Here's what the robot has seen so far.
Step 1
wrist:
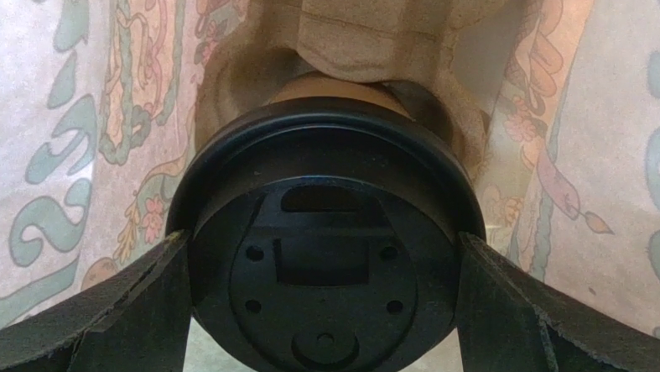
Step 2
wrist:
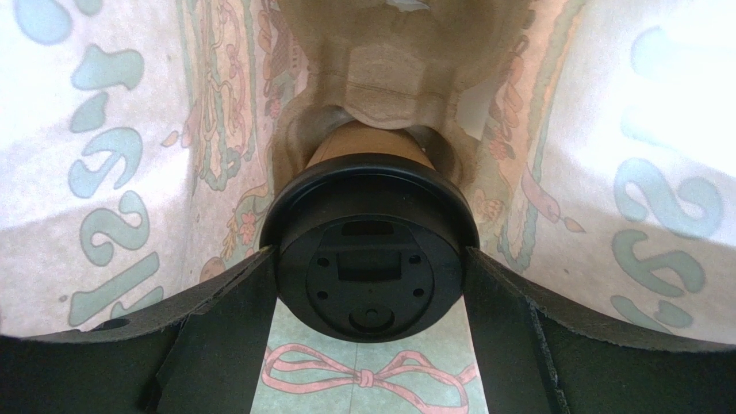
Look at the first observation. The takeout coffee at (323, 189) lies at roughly 13 cm from the camera.
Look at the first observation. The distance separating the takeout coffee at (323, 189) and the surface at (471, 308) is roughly 5 cm.
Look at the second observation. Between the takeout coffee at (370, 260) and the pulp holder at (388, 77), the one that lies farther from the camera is the pulp holder.
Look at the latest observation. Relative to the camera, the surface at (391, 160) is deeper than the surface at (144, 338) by 7 cm.
